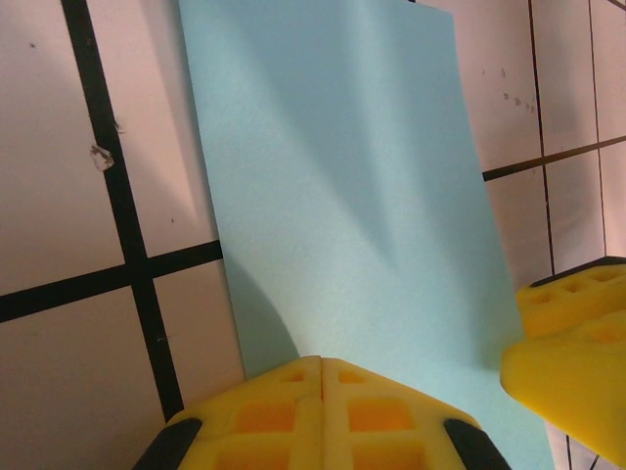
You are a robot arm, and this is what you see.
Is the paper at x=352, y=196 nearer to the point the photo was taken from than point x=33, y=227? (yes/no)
No

